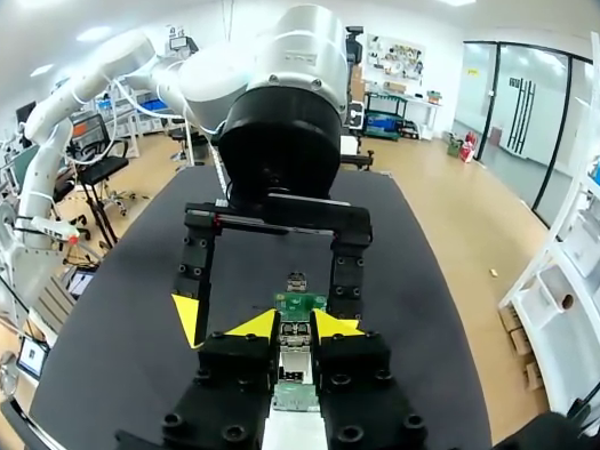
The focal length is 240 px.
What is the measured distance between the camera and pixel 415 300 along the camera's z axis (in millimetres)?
347

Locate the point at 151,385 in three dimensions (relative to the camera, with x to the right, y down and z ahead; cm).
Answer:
(-19.5, 20.9, 21.7)

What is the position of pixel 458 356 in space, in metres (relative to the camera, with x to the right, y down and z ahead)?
(0.231, 0.193, 0.256)

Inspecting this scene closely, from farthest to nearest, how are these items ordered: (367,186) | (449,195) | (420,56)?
(420,56), (449,195), (367,186)

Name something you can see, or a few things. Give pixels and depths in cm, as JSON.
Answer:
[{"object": "module", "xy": [292, 342], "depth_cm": 11.6}]

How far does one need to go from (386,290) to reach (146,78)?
2.099 ft

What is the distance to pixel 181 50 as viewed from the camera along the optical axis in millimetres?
2831

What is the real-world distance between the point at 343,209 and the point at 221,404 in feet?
0.447

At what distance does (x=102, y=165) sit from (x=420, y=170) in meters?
3.337

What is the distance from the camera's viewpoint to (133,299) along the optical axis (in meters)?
0.322

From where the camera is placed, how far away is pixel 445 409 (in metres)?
0.197

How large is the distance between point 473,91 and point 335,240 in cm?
487.6

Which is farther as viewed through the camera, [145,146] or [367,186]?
[145,146]

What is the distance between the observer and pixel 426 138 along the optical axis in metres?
3.725

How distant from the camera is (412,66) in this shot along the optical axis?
3137 mm

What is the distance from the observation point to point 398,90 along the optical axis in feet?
11.089

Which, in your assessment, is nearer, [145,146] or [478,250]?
[478,250]

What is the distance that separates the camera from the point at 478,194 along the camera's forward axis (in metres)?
2.247
